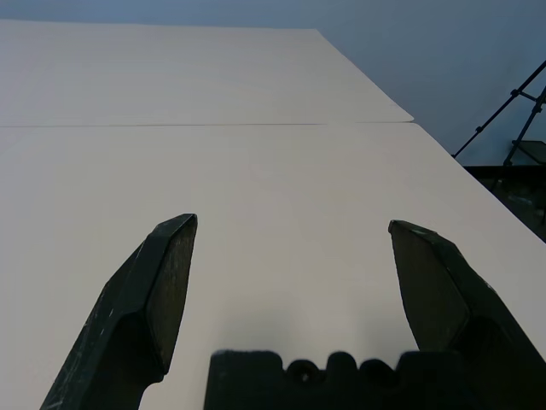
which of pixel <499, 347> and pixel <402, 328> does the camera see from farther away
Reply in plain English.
Pixel <402, 328>.
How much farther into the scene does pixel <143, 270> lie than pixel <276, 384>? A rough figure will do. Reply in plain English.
Roughly 3 centimeters.
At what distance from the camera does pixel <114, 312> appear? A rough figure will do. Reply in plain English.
Pixel <114, 312> sits about 7 centimeters away.
